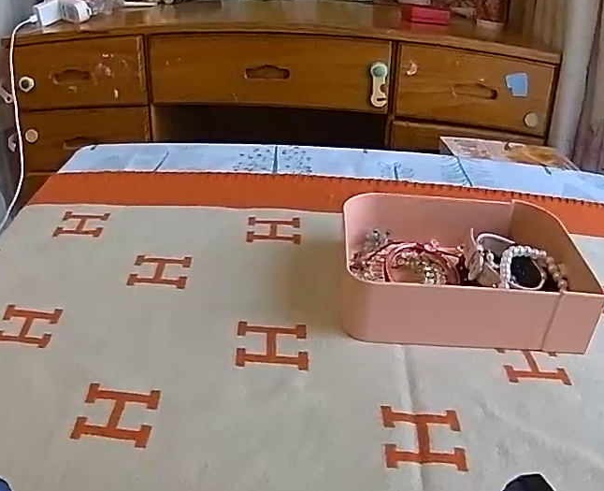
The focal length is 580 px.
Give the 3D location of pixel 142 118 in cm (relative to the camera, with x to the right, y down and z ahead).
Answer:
(-33.5, -27.9, 118.3)

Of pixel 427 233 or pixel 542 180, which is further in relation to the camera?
pixel 542 180

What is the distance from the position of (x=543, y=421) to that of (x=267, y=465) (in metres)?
0.166

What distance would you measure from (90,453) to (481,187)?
18.62 inches

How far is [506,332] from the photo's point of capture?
36.1cm

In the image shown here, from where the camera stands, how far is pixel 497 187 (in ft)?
1.956

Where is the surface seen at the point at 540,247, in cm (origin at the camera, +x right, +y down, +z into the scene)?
(19.6, -0.3, 44.4)

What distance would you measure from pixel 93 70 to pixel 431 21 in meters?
0.729

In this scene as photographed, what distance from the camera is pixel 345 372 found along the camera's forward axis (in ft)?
1.131

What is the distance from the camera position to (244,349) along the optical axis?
36.0 cm

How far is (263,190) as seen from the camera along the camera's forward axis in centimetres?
55.8

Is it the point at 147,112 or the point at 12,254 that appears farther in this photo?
the point at 147,112

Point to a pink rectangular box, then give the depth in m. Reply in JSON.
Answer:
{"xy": [469, 328], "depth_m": 0.360}

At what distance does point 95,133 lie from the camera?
1.201 metres

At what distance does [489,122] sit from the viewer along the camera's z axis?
3.699 feet

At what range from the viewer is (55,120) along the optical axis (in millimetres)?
1182

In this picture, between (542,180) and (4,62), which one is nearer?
(542,180)

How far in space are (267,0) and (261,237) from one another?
1.143 metres
